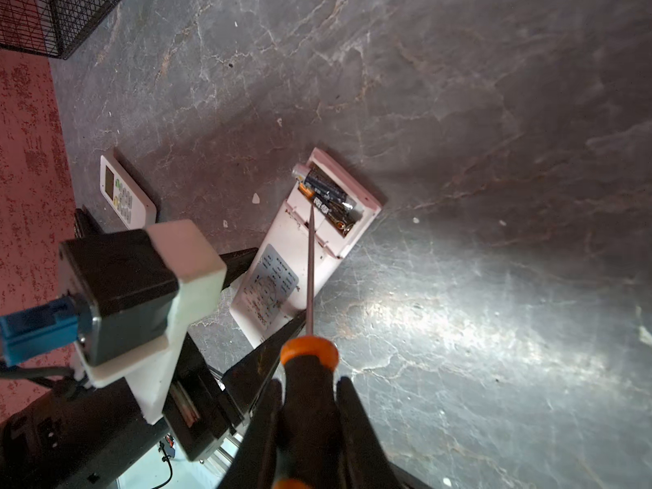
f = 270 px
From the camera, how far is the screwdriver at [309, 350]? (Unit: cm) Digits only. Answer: 9.1
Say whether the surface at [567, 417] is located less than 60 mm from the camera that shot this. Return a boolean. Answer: false
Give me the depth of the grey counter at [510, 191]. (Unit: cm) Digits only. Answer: 13.0
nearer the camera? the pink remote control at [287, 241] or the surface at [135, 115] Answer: pink remote control at [287, 241]
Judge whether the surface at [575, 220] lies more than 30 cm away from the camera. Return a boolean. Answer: false
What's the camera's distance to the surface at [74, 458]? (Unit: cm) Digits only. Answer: 12.2
